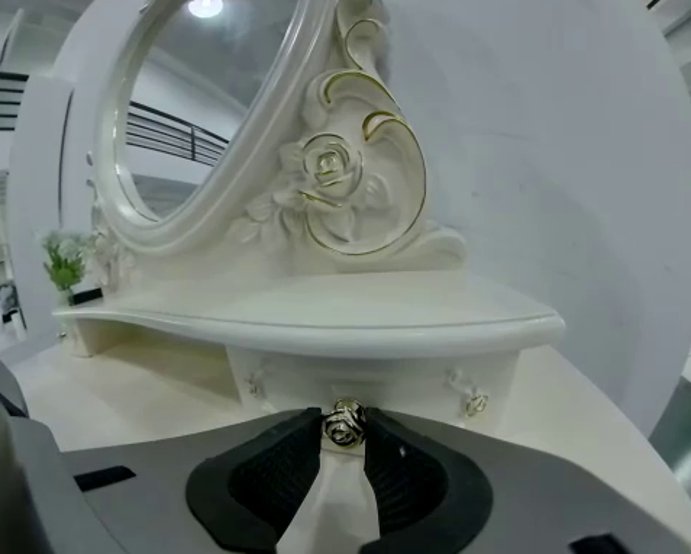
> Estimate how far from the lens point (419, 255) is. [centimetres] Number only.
18.5
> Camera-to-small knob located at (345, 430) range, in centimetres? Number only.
9.3
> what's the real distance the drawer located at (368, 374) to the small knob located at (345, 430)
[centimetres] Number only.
3.0
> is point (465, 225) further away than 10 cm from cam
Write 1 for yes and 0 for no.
1
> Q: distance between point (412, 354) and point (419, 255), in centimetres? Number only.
13.0
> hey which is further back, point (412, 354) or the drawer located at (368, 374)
drawer located at (368, 374)
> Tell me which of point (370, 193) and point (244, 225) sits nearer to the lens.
point (370, 193)
